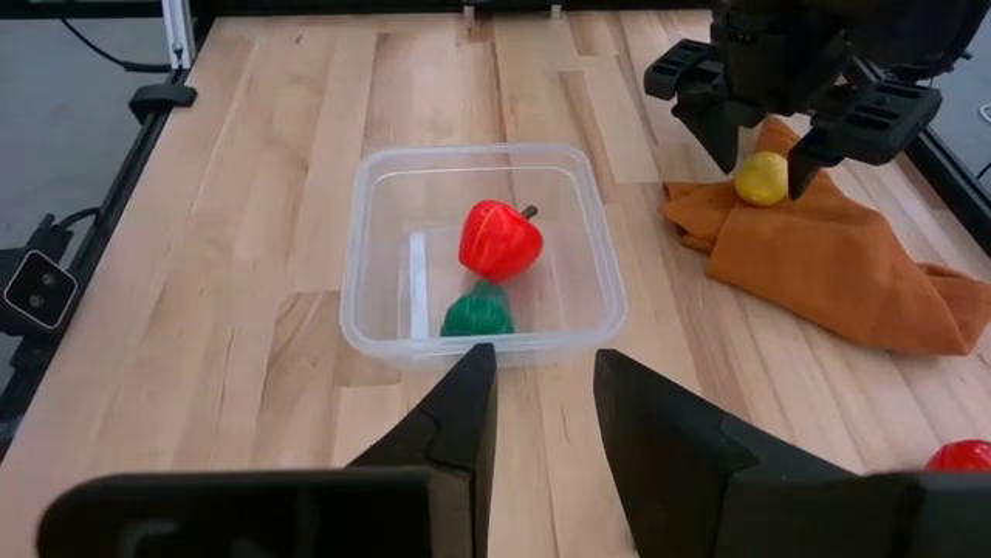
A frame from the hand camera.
> If the lemon and the green pepper located at [476, 316] are sorted by x with reverse=True, which ends up last, the lemon or the green pepper located at [476, 316]?
[A] the lemon [B] the green pepper
B
> If you walked around to the far side and faced the camera, would the lemon be on your right or left relative to the green pepper located at [476, 316]?
[A] right [B] left
B
> Which of the green pepper located at [476, 316] or the lemon has the larger y coordinate if y increases upward in the image?
[A] the lemon [B] the green pepper
A
